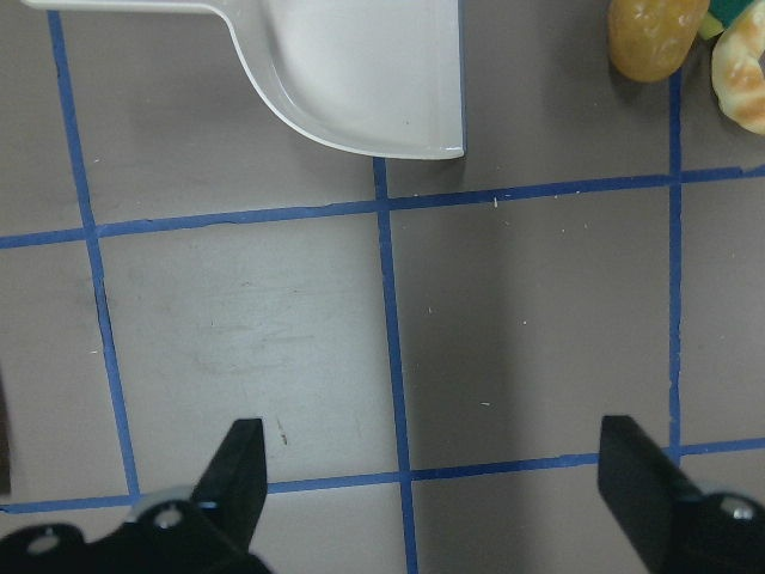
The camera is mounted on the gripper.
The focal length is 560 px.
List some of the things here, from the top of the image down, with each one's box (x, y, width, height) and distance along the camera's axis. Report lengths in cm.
- white plastic dustpan: [22, 0, 442, 159], 43.4 cm
- toy croissant: [608, 0, 157, 135], 38.8 cm

